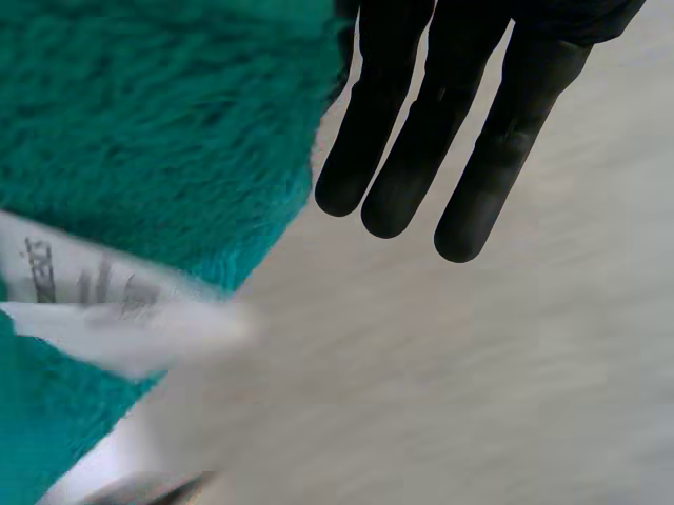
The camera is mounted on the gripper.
The camera sees point <539, 462> at a depth of 52.2 centimeters.
The real-world distance between point <653, 325> and point <595, 307> is approximately 7.6 centimeters.
The camera's distance to point <627, 423> comes out to 52.0 centimeters.
